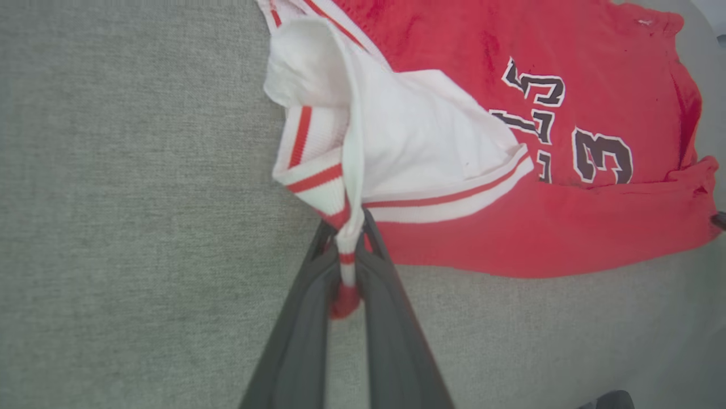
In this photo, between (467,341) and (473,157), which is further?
(467,341)

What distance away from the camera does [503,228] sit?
6.82 inches

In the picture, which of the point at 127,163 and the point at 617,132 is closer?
the point at 127,163

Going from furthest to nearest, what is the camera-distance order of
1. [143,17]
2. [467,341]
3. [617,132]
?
[617,132] > [467,341] > [143,17]

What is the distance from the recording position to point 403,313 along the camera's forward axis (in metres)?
0.066

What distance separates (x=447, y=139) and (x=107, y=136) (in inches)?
6.15

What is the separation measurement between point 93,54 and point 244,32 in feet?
0.239

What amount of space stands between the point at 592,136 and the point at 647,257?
0.119m

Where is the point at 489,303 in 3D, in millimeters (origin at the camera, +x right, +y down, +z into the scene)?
(85, 73, 183)

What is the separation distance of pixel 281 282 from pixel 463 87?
16.4 cm

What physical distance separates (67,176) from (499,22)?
275 mm

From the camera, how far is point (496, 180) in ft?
0.464

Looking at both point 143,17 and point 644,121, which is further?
point 644,121

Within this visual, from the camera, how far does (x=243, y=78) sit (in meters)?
0.149

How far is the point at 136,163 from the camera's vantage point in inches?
5.05

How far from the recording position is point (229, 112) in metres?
0.144

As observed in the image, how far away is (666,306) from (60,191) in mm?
469

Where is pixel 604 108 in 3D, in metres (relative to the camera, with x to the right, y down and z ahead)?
(0.207, -0.072, 0.231)

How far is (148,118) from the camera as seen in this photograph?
133mm

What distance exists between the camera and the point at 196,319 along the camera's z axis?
0.129m

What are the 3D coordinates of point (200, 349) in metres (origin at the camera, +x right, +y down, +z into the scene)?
(-0.076, 0.073, 0.129)

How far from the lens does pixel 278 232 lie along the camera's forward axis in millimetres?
144

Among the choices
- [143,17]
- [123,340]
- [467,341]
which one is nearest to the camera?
[123,340]
